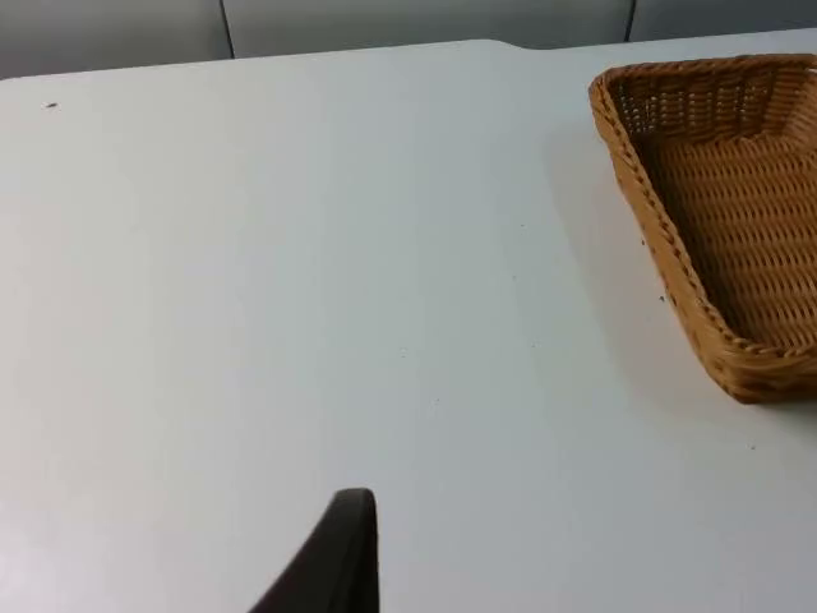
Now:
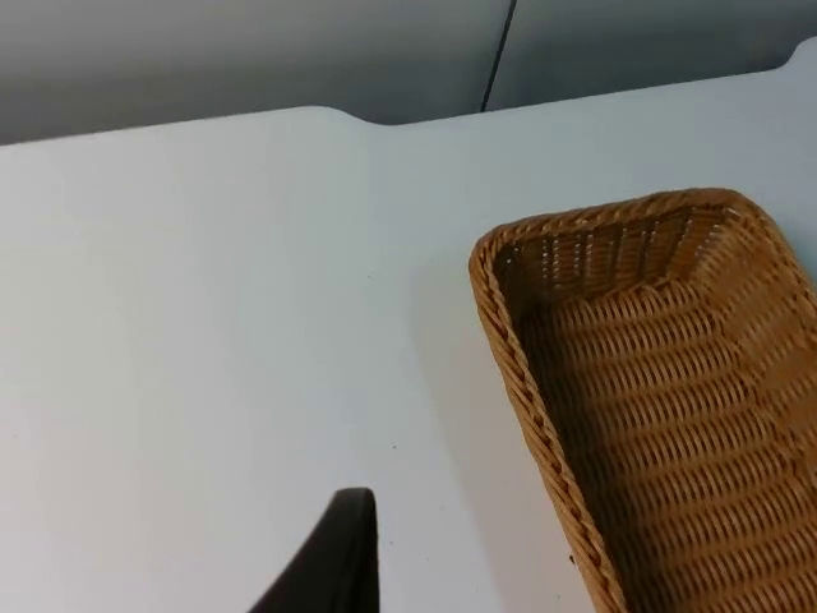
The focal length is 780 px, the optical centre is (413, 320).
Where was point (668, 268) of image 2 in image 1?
[763, 127]
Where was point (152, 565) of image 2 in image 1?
[342, 268]
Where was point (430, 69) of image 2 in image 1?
[576, 27]
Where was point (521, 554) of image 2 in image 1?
[620, 289]
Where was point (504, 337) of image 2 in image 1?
[619, 138]
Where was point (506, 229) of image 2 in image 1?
[619, 68]
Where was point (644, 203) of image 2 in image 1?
[735, 60]
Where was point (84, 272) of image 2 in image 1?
[312, 121]
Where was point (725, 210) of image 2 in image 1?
[808, 69]
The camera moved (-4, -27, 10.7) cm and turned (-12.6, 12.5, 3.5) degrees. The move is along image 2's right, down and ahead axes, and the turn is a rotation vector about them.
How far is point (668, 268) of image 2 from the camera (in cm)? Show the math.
Match in image 1: (763, 127)
Lens distortion: small
With the camera's turn undone = (763, 127) rotated by (12.6, -12.5, -3.5) degrees = (576, -65)
Disparity in y = -65 - 268 = -333 px
Pixels from centre = -65 - 320 = -385 px
Depth = (focal length * move down - pixels from centre * move ahead) / disparity = (780 * (-27) - (-385) * 10.7) / (-333) = (-21060 - (-4119.5)) / (-333) = -16940.5 / (-333) = 50.9 cm
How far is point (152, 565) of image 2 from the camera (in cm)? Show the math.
Match in image 1: (342, 268)
Lens distortion: small
With the camera's turn undone = (342, 268) rotated by (12.6, -12.5, -3.5) degrees = (148, 93)
Disparity in y = 93 - 565 = -472 px
Pixels from centre = 93 - 320 = -227 px
Depth = (focal length * move down - pixels from centre * move ahead) / disparity = (780 * (-27) - (-227) * 10.7) / (-472) = (-21060 - (-2428.9)) / (-472) = -18631.1 / (-472) = 39.5 cm
